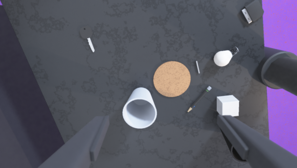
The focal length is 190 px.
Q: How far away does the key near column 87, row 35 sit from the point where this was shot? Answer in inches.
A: 16.9 in.
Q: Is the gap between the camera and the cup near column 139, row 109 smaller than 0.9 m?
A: Yes.
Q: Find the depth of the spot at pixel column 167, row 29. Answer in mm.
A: 430 mm.
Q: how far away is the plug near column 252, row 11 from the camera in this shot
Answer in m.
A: 0.408 m.
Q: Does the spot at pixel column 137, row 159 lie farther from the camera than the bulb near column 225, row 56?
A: Yes.
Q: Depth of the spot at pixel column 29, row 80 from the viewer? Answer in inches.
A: 28.7 in.
